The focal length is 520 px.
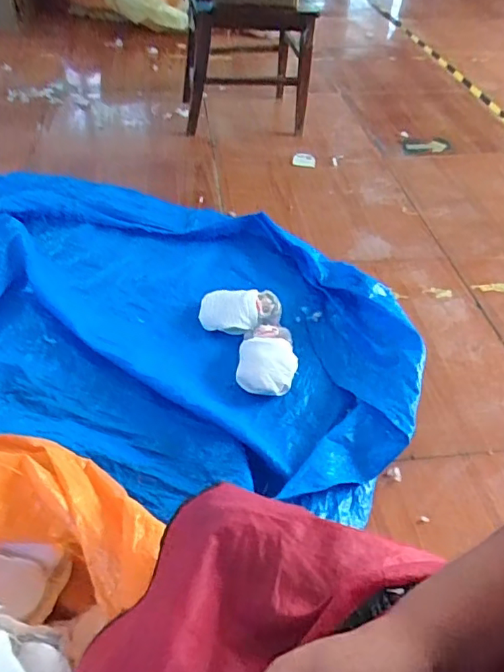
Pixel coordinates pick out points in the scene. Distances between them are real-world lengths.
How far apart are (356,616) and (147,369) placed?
27.73 inches

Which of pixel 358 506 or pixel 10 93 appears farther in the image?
pixel 10 93

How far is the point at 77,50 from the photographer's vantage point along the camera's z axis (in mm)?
2238

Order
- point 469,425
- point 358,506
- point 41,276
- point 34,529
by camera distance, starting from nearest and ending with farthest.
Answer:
point 34,529, point 358,506, point 469,425, point 41,276

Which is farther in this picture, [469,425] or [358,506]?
[469,425]

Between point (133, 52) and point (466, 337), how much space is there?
166.1 cm

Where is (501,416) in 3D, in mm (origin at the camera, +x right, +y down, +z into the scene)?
(514, 166, 1077)

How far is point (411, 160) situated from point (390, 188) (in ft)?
0.73

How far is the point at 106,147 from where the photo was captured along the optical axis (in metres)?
1.61

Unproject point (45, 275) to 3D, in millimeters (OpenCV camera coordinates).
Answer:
(-478, -141, 1210)

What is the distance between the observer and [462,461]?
0.99 meters

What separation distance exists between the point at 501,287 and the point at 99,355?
1.02m

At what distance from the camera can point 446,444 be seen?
3.323 ft

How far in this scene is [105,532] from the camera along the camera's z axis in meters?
0.68

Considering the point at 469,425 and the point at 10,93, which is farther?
the point at 10,93

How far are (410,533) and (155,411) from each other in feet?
1.64

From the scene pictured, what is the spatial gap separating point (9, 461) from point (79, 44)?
2.11 metres

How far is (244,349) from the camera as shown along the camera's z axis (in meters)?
1.09

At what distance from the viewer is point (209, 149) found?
5.488ft

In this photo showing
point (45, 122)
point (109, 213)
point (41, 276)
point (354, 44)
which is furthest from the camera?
point (354, 44)

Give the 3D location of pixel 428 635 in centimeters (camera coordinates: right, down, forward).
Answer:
(10.4, 17.6, 30.8)

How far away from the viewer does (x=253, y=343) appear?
1088 millimetres

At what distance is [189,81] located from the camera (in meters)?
1.82
